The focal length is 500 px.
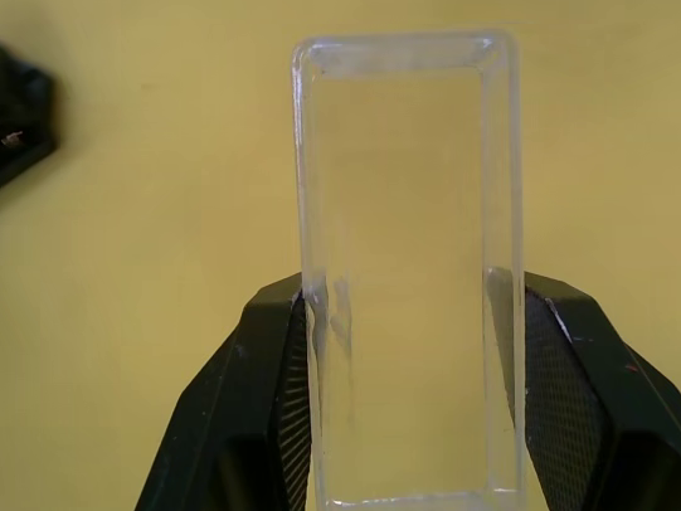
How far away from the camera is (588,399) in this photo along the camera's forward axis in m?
0.06

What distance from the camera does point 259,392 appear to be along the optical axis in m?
0.06

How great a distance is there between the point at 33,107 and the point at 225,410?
0.17 meters

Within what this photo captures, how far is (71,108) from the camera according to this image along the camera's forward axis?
19.2cm

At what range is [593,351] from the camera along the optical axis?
6.5cm

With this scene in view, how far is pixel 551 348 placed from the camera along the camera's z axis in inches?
2.78

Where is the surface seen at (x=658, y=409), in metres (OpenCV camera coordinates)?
(0.039, 0.019, 0.059)

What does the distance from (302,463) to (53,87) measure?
187 millimetres

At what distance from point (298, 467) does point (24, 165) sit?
0.17m

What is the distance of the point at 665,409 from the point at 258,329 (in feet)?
0.18

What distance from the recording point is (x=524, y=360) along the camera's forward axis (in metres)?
0.08

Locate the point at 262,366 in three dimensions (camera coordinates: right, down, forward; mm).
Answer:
(-10, 15, 67)

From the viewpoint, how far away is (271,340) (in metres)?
0.07

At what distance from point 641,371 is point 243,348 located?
2.09 inches

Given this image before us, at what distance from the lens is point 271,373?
0.07 m

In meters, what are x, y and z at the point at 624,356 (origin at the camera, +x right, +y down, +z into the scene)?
(0.038, 0.013, 0.064)

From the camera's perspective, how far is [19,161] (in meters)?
0.18

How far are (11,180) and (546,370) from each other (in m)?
0.20
